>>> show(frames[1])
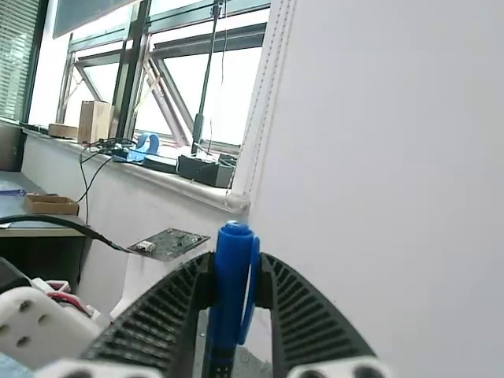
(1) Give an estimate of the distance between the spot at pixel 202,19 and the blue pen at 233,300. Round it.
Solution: 123 centimetres
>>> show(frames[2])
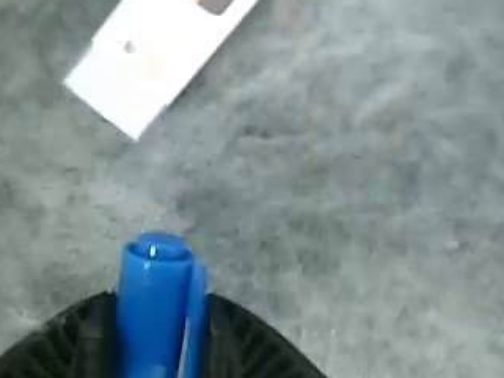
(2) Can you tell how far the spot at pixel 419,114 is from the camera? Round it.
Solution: 13 centimetres
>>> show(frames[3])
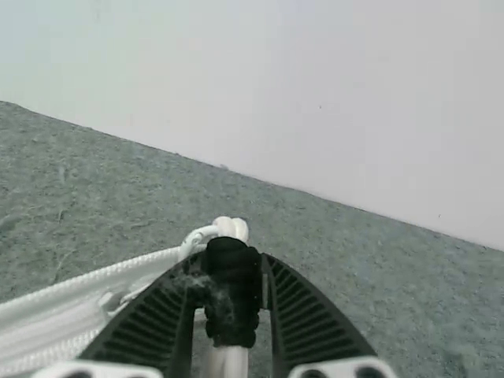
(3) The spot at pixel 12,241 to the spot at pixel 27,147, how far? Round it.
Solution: 17 centimetres
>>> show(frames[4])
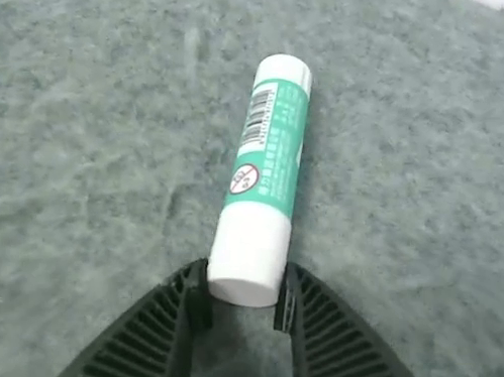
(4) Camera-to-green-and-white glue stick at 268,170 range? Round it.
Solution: 15 centimetres
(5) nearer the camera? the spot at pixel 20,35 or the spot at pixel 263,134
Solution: the spot at pixel 263,134
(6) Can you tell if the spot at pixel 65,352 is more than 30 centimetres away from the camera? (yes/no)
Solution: no
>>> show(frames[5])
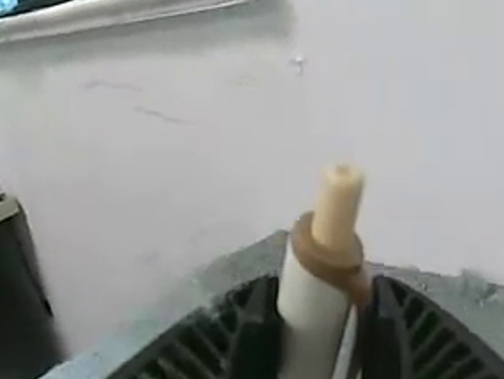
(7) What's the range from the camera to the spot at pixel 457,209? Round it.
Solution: 64 centimetres
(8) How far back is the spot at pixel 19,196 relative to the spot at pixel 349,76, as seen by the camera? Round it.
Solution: 62 centimetres
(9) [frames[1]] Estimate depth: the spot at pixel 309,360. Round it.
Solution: 8 centimetres
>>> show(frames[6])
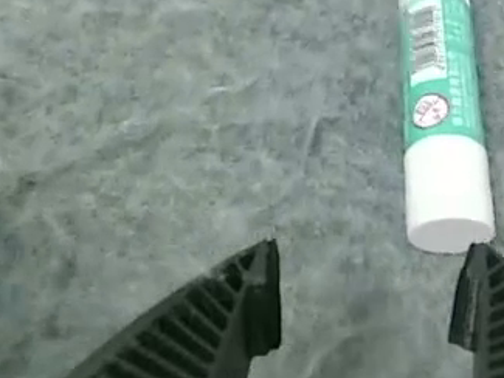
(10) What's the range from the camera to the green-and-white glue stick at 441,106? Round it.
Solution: 23 centimetres
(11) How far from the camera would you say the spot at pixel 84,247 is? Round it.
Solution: 21 centimetres
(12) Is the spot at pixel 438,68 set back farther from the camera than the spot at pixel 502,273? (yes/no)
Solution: yes
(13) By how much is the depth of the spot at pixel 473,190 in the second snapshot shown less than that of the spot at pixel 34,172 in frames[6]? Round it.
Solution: 8 centimetres
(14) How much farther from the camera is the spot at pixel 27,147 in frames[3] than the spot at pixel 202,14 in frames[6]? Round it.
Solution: 21 centimetres
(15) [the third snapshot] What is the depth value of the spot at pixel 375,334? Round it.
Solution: 34 centimetres
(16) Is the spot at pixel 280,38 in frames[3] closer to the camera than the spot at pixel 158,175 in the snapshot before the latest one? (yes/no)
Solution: yes
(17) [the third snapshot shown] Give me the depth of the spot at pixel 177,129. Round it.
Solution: 49 centimetres
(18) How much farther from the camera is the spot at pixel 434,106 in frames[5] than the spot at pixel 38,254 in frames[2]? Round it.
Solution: 46 centimetres
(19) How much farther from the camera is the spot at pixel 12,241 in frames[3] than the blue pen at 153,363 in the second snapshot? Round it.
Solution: 21 centimetres
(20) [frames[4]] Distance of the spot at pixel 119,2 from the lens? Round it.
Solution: 23 centimetres
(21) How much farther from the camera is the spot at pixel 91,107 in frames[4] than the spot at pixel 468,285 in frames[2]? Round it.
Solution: 5 centimetres
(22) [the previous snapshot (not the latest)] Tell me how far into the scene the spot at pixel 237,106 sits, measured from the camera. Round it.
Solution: 78 centimetres
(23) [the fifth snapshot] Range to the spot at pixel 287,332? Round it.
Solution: 12 centimetres
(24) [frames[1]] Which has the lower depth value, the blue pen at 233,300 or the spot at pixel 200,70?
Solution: the blue pen at 233,300
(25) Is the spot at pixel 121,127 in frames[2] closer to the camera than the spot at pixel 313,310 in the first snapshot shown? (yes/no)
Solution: no
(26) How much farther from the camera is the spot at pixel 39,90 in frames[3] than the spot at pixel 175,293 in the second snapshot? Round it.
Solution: 37 centimetres
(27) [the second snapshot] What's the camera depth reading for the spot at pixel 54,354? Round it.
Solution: 11 centimetres
